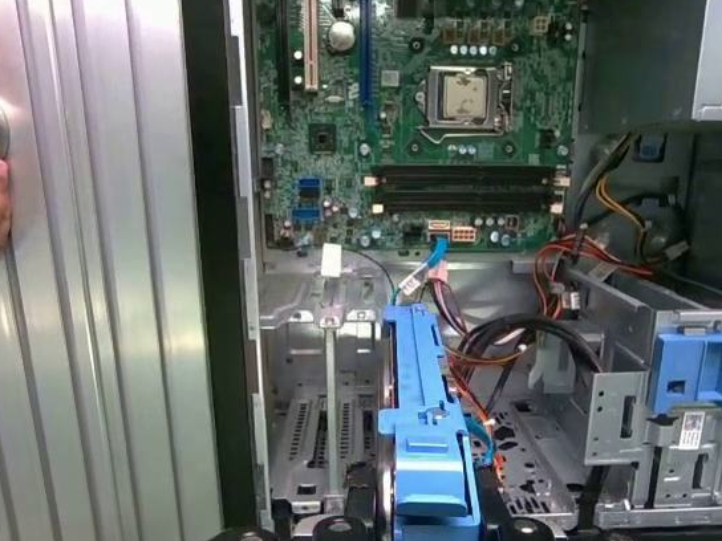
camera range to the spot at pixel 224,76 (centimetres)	25
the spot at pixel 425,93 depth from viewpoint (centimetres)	40
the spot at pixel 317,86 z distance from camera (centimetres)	40
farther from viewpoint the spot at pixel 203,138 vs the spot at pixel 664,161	spot at pixel 664,161
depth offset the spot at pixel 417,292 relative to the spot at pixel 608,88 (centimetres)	8
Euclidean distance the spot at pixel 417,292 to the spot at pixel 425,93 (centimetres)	16
